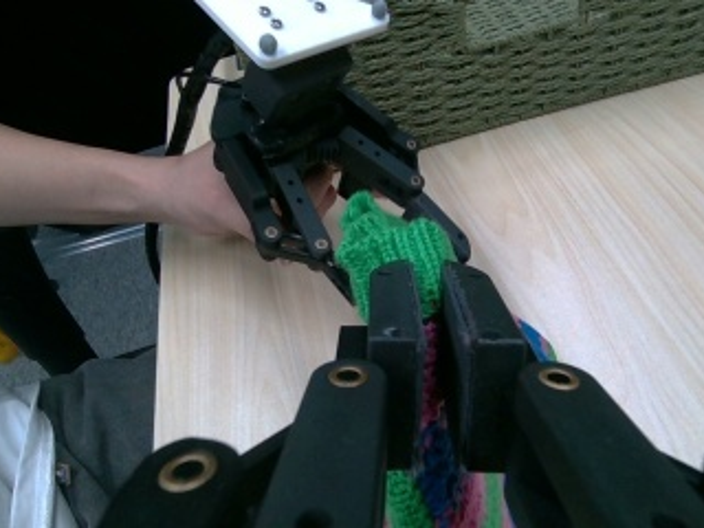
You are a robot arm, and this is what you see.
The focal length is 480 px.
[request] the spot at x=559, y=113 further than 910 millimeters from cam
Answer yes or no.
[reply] no
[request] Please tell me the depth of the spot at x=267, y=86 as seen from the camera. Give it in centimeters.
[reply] The camera is 21.5 centimeters from the spot at x=267, y=86.
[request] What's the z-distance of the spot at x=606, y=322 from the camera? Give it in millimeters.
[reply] Estimated at 263 millimeters.
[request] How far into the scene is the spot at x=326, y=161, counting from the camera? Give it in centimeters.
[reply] It's roughly 25.7 centimeters from the lens.
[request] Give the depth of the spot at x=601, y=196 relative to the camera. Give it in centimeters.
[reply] Maybe 31.7 centimeters.
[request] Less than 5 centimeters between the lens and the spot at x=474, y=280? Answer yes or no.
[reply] no
